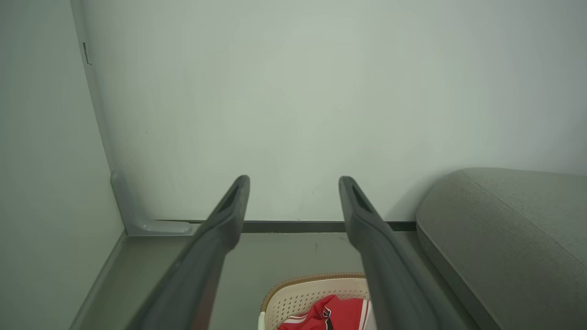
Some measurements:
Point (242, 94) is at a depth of 50.4 centimetres.
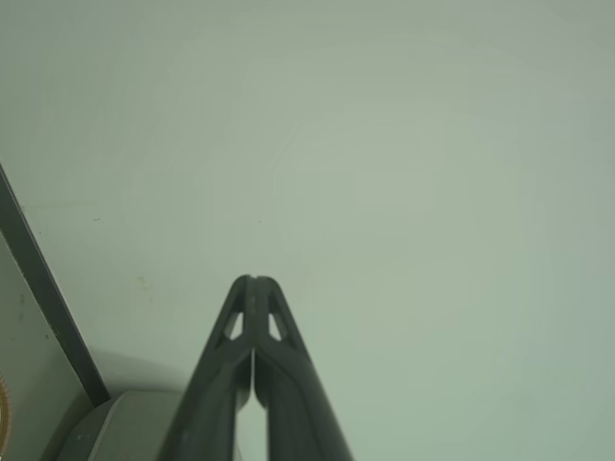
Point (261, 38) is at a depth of 50.0 centimetres.
